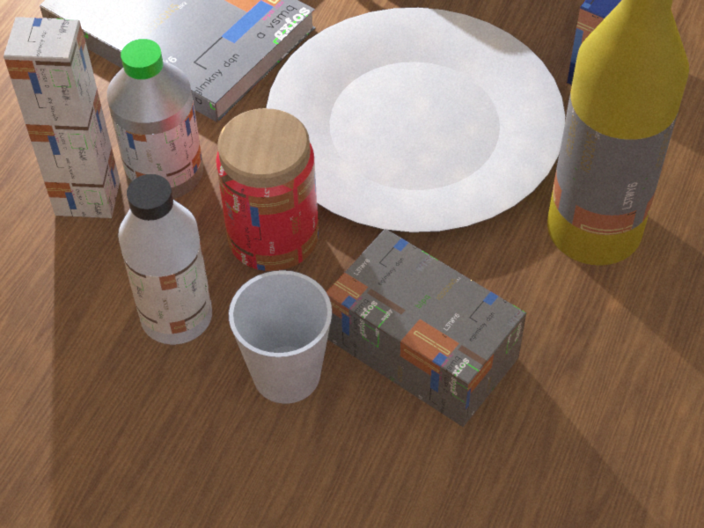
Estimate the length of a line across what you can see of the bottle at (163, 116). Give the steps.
Real size ≈ 6.2 cm
Edge pixels: (114, 128), (193, 110)
Size in pixels = √((193 − 114)² + (128 − 110)²) = 81 px
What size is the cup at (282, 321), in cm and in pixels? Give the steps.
Real size ≈ 9.6 cm
Edge pixels: (263, 274), (312, 391)
Size in pixels = √((312 − 263)² + (391 − 274)²) = 127 px
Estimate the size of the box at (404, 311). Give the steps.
Real size ≈ 13.9 cm
Edge pixels: (344, 272), (503, 375)
Size in pixels = √((503 − 344)² + (375 − 272)²) = 189 px
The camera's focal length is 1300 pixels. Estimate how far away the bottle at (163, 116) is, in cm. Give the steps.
Distance = focal length × real size / size in pixels = 1300 × 6.2 / 81 = 99.5 cm
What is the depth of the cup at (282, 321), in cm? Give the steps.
Distance = focal length × real size / size in pixels = 1300 × 9.6 / 127 = 98.3 cm
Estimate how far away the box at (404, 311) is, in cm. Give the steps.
Distance = focal length × real size / size in pixels = 1300 × 13.9 / 189 = 95.6 cm
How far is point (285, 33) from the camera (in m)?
1.138
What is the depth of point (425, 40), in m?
1.150
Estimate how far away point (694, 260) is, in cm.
102.1
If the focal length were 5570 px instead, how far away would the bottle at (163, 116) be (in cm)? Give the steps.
Distance = focal length × real size / size in pixels = 5570 × 6.2 / 81 = 426.3 cm
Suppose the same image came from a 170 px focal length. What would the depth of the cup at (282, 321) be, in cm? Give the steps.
Distance = focal length × real size / size in pixels = 170 × 9.6 / 127 = 12.9 cm
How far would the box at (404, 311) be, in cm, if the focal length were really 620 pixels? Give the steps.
Distance = focal length × real size / size in pixels = 620 × 13.9 / 189 = 45.6 cm
